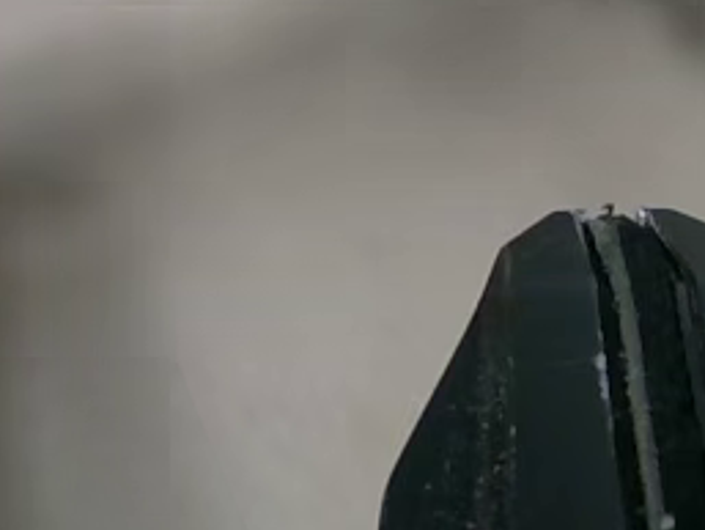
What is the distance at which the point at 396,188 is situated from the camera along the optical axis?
269mm

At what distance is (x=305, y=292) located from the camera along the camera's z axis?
256mm

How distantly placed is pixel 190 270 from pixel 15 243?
5.5 centimetres

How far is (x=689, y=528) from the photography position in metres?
0.059

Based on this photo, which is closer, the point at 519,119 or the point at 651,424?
the point at 651,424

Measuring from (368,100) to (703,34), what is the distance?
0.091m

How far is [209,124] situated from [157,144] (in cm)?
1.5

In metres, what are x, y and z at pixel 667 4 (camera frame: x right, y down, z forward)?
(0.085, -0.070, 0.280)

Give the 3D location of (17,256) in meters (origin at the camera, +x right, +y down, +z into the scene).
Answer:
(-0.084, -0.003, 0.294)

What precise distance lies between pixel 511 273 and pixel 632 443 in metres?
0.019

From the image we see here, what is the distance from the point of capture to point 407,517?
65 millimetres

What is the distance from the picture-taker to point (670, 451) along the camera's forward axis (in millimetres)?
63

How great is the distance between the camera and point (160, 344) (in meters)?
0.260

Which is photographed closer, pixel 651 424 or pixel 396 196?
pixel 651 424

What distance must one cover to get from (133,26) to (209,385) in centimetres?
14.5

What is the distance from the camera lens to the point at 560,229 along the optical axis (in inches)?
3.28

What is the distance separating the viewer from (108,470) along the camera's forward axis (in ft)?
0.794

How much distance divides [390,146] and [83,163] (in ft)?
0.290

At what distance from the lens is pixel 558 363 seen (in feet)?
0.225

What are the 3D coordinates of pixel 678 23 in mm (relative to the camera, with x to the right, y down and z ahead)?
(86, -64, 275)
